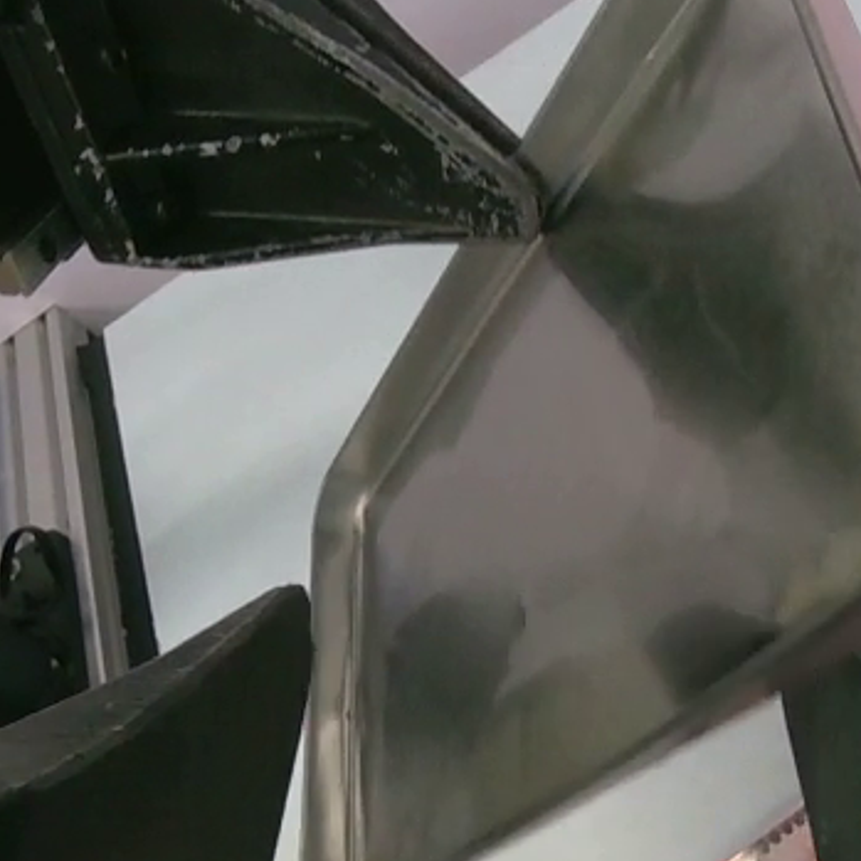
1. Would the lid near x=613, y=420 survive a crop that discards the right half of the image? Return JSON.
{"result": "no"}
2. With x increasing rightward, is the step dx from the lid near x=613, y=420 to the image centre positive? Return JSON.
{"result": "no"}
